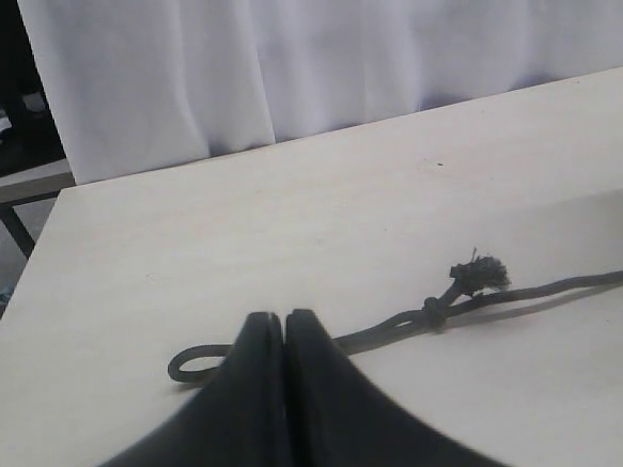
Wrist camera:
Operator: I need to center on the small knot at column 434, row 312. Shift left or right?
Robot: Looks like right.
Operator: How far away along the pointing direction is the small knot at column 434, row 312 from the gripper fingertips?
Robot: 23.1 centimeters in the pointing direction.
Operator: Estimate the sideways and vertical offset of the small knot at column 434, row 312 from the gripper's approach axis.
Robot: It's 10.9 centimeters to the right and 11.3 centimeters down.
